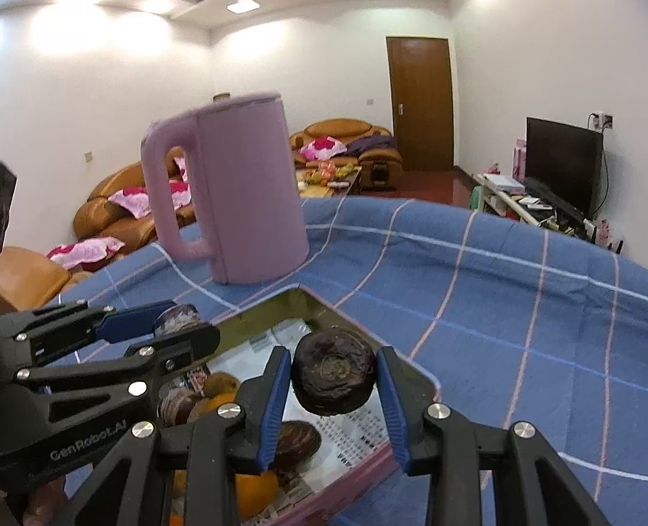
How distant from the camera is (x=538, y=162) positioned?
141.3cm

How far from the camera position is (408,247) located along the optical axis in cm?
31.8

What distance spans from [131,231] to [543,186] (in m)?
2.66

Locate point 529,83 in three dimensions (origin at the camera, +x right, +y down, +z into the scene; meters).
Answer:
(1.544, -1.407, 1.517)

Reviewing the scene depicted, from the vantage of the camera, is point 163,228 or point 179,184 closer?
point 163,228

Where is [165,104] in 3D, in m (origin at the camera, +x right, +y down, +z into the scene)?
(-1.931, -1.956, 2.817)

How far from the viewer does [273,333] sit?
245mm

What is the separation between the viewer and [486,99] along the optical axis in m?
2.43

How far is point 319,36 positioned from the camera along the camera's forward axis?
10.680ft

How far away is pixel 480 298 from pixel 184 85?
4276 mm

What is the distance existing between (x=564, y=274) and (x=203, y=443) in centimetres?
30.6

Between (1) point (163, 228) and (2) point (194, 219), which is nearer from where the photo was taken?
(1) point (163, 228)

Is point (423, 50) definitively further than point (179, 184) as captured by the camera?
Yes

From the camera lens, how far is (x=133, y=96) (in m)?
2.29

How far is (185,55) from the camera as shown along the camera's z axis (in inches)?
116.68

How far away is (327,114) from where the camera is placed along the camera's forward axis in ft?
12.48

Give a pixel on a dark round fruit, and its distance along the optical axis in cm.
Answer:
[333, 376], 10.8 cm

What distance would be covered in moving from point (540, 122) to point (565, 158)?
341mm
